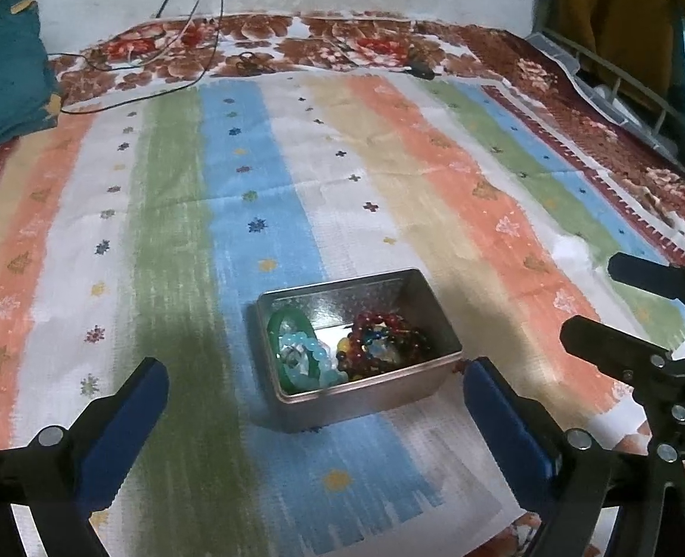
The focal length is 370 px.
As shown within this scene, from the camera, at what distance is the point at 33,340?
0.866 ft

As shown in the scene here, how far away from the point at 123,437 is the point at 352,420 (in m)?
0.225

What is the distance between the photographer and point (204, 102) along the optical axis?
0.591m

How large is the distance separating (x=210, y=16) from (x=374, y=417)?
1052 mm

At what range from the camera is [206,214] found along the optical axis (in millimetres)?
412

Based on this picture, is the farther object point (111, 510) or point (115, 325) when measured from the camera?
point (115, 325)

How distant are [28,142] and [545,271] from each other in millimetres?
898

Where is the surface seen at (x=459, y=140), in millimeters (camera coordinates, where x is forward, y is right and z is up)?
(607, 215, 246)

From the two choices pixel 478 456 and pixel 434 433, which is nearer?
pixel 478 456

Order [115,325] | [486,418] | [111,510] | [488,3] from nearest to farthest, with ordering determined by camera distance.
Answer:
[486,418], [111,510], [115,325], [488,3]

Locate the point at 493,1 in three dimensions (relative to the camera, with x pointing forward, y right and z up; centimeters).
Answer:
(94.1, 56.3, 96.3)

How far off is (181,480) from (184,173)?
0.390 metres

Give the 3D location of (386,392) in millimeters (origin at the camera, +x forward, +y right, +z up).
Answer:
(258, 33, -83)

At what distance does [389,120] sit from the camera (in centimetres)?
61.4

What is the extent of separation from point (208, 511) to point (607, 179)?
2.907 ft

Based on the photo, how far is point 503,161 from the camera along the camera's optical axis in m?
0.591

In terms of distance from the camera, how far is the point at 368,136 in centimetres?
56.6

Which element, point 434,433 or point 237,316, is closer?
point 434,433

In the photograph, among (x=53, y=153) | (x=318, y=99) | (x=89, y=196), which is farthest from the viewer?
(x=318, y=99)

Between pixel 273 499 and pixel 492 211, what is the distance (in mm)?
445

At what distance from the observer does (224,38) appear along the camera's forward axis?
77.7 centimetres

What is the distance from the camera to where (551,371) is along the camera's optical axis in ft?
1.069

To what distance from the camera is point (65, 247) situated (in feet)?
1.125
